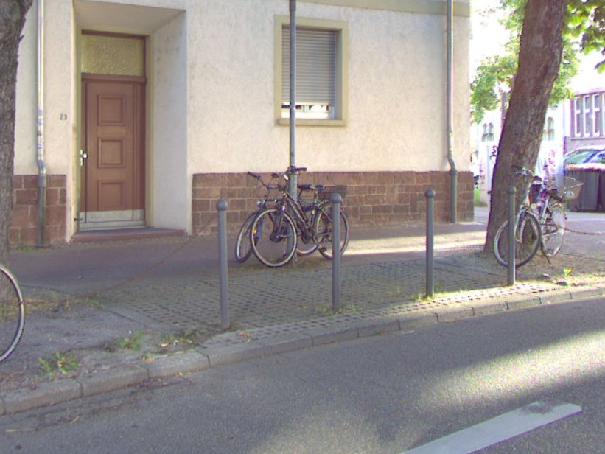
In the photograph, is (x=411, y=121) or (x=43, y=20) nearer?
(x=43, y=20)

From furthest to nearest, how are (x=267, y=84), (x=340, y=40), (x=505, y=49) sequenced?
1. (x=505, y=49)
2. (x=340, y=40)
3. (x=267, y=84)

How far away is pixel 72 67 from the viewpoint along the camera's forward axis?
32.7 ft

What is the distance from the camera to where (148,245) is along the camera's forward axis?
10113mm

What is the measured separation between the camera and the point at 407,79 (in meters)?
13.5

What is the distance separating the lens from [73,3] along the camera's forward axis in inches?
391

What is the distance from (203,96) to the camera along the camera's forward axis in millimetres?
11328

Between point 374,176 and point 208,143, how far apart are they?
3.30 meters

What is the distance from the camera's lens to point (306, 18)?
12.3 meters

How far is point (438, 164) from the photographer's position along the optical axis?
14.0 metres

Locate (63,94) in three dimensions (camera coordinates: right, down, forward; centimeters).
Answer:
(-337, -178, 990)

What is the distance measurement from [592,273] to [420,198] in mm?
4878

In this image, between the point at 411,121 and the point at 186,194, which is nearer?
the point at 186,194

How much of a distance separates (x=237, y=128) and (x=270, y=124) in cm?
65

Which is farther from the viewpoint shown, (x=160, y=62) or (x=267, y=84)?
(x=267, y=84)

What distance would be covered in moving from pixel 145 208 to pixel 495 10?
25.2 metres

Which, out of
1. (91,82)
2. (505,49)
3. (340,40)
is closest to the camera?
(91,82)

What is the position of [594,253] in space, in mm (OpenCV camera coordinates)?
(3807, 303, 10673)

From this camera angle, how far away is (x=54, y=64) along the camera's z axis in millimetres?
9780

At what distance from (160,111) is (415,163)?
492cm

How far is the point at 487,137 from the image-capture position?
61062 millimetres

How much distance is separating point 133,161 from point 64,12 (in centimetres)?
264

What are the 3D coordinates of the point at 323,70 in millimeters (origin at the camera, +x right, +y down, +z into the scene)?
(349, -2619, 12777)
